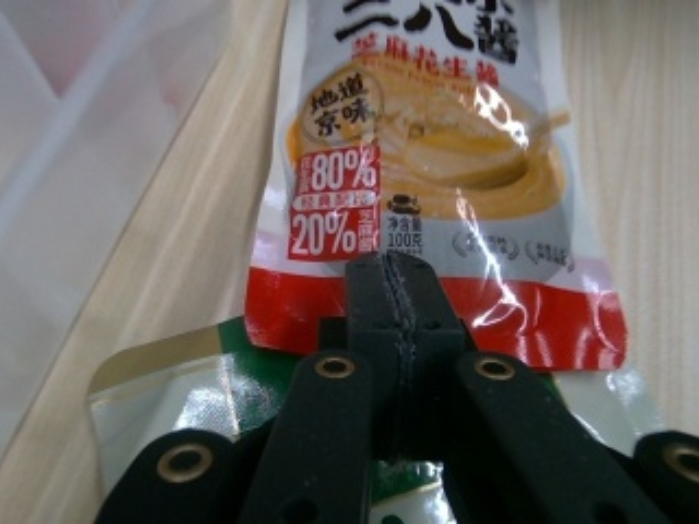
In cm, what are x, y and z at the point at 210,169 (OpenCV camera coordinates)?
(-3.9, -2.6, 13.3)

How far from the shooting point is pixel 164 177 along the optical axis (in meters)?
0.131

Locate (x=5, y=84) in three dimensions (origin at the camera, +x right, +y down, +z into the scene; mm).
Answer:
(-101, -52, 136)

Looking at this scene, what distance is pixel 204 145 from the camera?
136 millimetres

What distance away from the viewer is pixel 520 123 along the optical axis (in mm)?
136

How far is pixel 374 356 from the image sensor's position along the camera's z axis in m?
0.073

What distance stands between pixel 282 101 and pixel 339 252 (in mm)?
54

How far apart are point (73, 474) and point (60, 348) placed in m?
0.028

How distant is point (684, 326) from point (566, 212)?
0.046 meters

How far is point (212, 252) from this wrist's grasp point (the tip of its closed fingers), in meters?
0.046

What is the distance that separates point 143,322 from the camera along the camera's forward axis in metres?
0.114

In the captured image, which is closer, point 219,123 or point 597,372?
point 597,372

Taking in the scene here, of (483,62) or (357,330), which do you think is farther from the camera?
(483,62)

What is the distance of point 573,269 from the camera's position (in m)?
0.121

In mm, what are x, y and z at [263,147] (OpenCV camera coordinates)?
(-25, -33, 138)

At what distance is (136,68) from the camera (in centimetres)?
9.4

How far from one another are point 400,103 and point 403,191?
28mm

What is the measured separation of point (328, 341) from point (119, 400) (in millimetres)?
53

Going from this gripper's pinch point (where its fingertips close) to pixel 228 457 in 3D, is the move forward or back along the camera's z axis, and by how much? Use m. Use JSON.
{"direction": "back", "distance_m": 0.060}

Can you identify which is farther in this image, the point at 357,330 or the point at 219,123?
the point at 219,123

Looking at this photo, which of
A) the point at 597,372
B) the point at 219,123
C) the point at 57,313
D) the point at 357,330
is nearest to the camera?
the point at 357,330

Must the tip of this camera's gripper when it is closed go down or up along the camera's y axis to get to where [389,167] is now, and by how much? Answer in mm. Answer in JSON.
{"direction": "up", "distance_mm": 31}

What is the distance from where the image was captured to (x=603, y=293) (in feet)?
0.400

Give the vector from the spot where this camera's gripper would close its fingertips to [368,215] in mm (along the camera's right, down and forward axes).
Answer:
(-4, -19, 0)

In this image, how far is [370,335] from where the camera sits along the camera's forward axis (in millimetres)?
73

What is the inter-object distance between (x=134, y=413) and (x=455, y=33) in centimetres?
13.3

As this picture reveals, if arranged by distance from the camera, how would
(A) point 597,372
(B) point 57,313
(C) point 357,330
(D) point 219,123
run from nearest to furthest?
(C) point 357,330
(B) point 57,313
(A) point 597,372
(D) point 219,123
